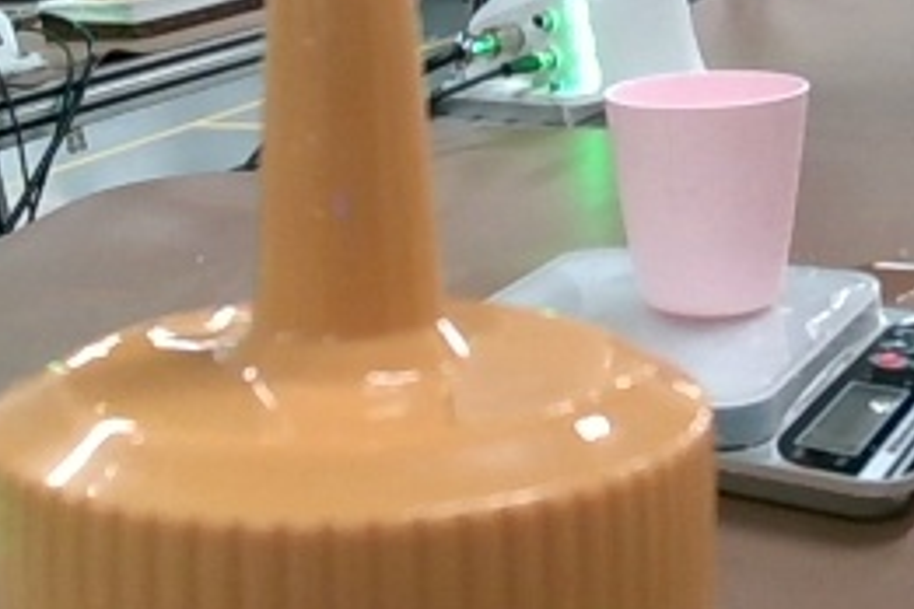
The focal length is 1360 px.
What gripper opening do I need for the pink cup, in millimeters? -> 64 mm.
